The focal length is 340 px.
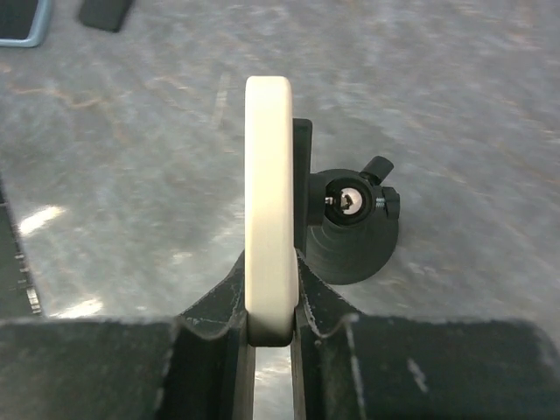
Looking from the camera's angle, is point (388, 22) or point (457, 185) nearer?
point (457, 185)

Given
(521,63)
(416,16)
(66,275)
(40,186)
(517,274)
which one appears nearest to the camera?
(517,274)

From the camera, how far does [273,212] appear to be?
9.1cm

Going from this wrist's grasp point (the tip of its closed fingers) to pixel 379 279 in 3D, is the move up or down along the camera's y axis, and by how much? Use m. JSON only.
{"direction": "down", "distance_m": 0.046}

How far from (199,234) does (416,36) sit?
0.313 metres

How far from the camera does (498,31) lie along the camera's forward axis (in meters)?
0.339

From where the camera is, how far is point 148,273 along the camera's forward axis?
0.384 m

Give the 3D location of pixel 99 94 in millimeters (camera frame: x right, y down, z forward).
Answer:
(-230, -150, 435)

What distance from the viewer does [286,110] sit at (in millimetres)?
94

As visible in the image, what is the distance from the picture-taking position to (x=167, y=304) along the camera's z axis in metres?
0.373

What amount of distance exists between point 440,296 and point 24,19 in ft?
2.051

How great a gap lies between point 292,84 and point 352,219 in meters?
0.247

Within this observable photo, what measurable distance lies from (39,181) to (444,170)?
48.1 cm

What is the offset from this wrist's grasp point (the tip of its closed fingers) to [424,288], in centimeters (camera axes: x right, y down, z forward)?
(14.0, 5.2, 17.1)

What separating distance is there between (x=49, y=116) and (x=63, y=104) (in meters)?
0.025

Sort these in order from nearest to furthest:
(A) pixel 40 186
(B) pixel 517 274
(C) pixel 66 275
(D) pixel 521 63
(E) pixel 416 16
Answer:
1. (B) pixel 517 274
2. (D) pixel 521 63
3. (E) pixel 416 16
4. (C) pixel 66 275
5. (A) pixel 40 186

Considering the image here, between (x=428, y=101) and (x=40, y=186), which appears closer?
(x=428, y=101)

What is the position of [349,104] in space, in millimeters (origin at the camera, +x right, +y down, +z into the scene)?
(75, -112, 361)

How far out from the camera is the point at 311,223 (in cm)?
18.3

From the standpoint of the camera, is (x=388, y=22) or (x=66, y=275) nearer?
(x=388, y=22)

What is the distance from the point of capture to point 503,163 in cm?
32.1

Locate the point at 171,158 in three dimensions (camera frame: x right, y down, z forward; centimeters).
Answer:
(-12.4, -6.1, 39.8)

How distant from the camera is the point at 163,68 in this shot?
0.419 metres

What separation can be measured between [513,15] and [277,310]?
40.7 centimetres

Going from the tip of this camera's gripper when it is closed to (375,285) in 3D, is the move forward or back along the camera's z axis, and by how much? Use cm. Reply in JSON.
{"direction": "forward", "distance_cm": 18.1}

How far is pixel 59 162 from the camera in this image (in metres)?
0.433

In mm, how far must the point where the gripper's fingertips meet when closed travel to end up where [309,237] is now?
179
